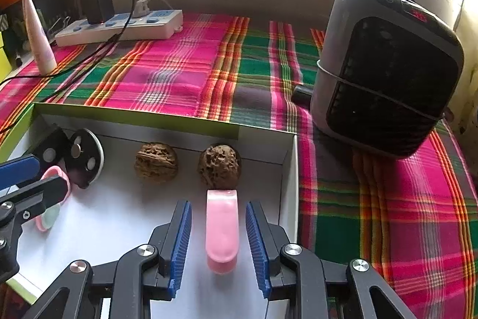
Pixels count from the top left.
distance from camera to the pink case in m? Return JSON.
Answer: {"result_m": 0.113}
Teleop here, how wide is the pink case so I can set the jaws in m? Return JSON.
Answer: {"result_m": 0.017}
